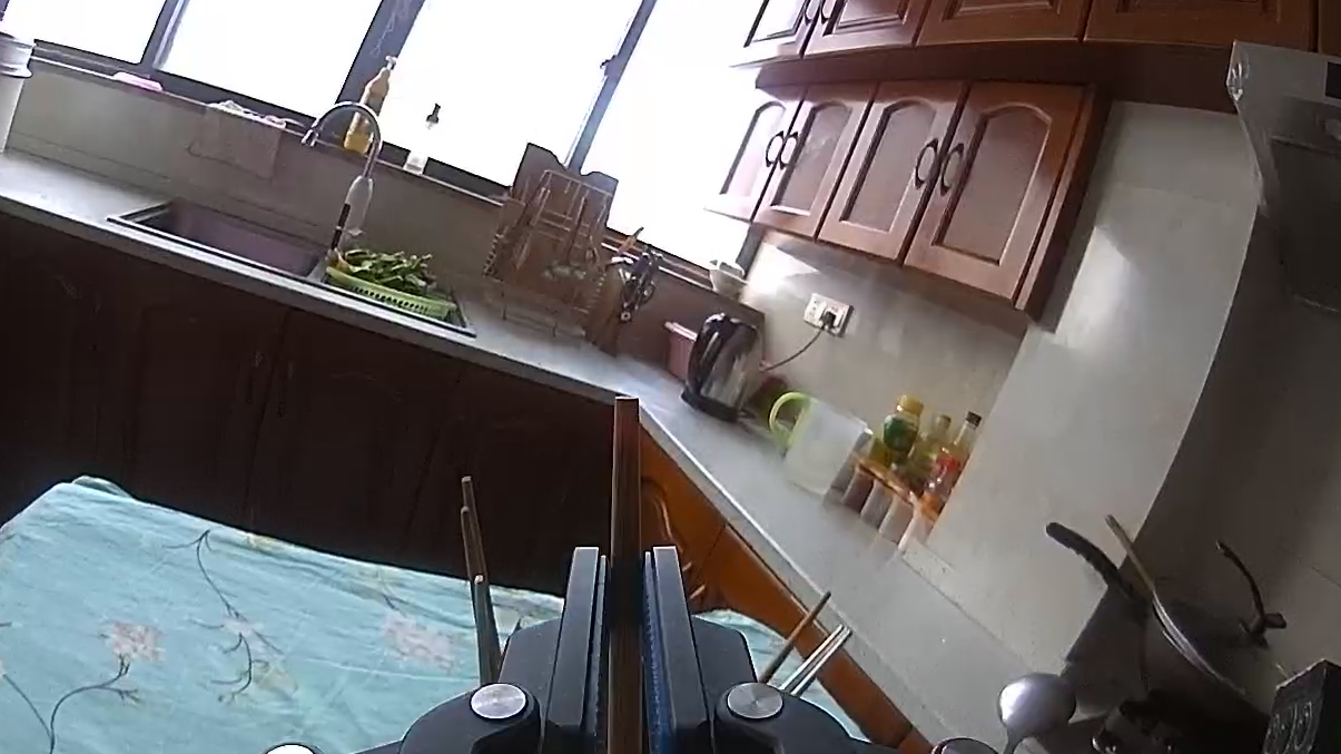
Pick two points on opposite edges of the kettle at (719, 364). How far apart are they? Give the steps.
True size ~ 16.3 cm
Opposite edges: (691, 353), (754, 378)
Apparent size = sqrt((754 - 691)**2 + (378 - 353)**2) = 68 px
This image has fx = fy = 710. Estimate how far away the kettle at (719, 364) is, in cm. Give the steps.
Depth = focal length * true size / apparent size = 710 * 16.3 / 68 = 170.2 cm
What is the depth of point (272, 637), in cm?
41.9
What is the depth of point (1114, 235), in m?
0.86
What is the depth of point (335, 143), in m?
1.54
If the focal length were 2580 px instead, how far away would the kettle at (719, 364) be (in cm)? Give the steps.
Depth = focal length * true size / apparent size = 2580 * 16.3 / 68 = 618.4 cm
